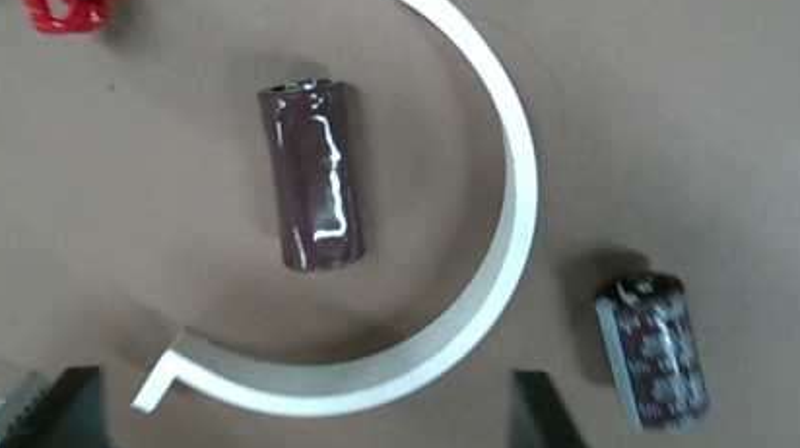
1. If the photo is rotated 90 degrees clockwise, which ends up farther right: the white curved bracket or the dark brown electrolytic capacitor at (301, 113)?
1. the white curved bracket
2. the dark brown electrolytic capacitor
2
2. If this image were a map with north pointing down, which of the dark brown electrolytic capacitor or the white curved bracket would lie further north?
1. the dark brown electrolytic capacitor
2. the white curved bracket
2
